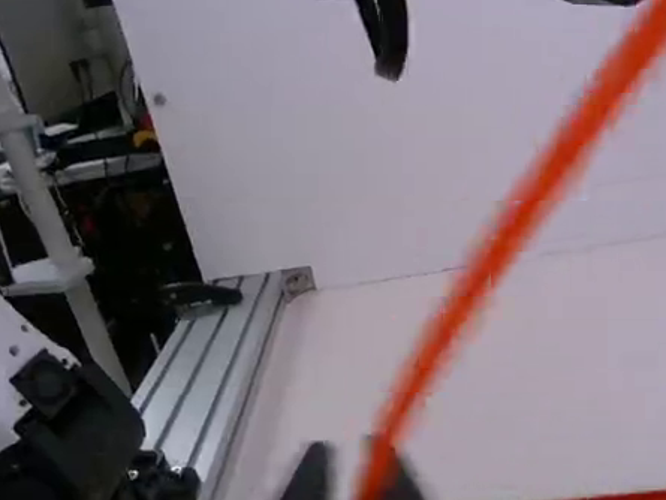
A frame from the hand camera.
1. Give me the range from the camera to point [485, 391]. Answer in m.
0.55 m
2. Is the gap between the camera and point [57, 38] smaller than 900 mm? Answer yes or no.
No
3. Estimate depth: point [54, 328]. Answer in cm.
107 cm
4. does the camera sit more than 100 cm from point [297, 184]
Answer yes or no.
No
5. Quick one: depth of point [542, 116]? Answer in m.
0.69 m
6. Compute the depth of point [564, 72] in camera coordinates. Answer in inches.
27 in
